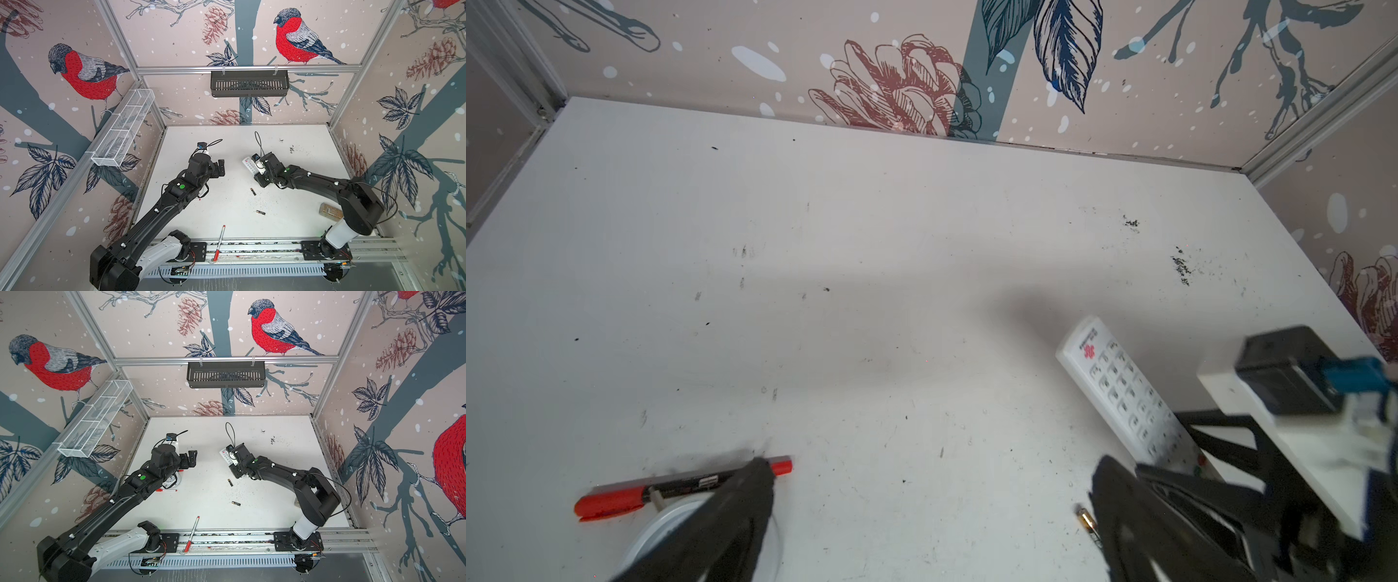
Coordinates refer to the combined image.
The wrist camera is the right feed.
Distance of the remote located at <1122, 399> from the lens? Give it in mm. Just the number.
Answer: 250
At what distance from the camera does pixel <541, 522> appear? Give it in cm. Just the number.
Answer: 22.7
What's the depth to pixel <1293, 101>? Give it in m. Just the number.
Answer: 0.571
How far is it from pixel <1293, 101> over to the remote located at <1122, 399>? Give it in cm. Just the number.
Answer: 69.7
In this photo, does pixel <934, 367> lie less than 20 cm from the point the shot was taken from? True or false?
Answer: false
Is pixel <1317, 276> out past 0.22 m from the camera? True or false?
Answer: true
